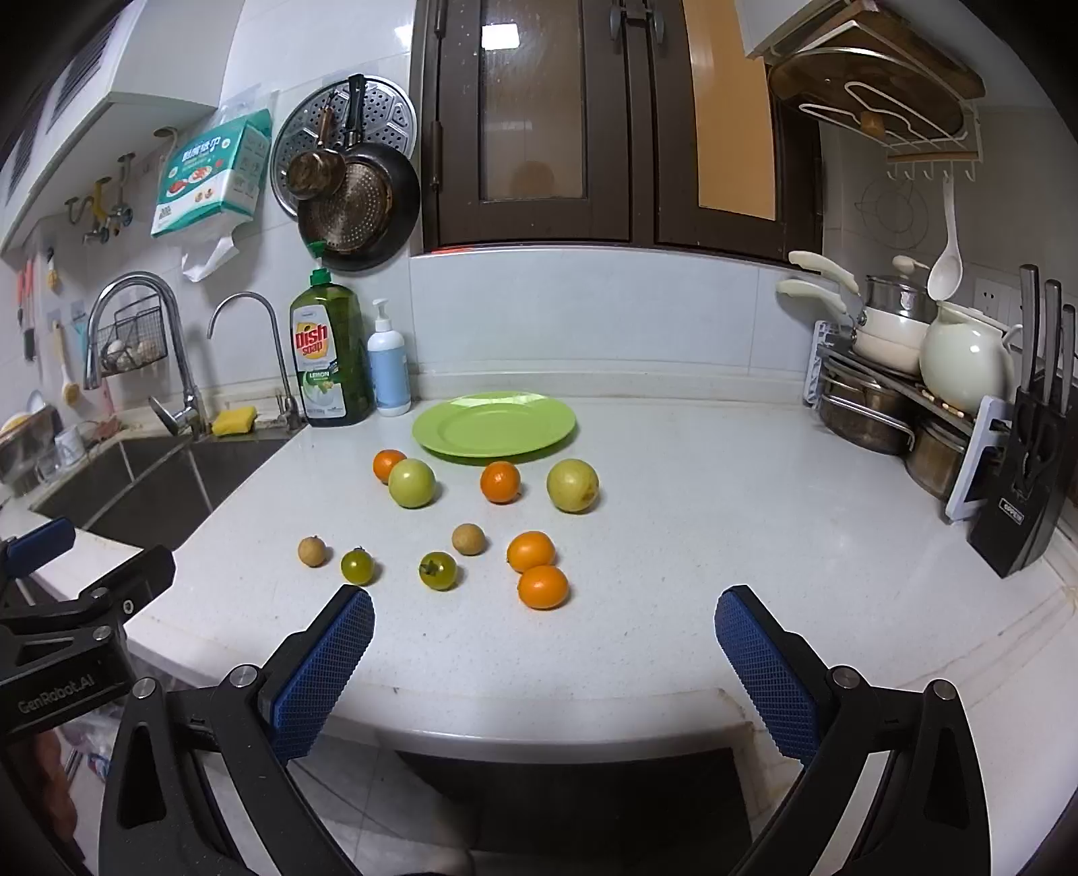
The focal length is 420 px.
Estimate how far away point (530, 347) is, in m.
0.67
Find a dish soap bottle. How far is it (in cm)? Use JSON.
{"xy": [327, 323], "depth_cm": 52.5}
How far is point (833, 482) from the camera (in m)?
0.43
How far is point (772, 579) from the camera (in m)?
0.30
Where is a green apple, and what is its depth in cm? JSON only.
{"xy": [409, 478], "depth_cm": 38.9}
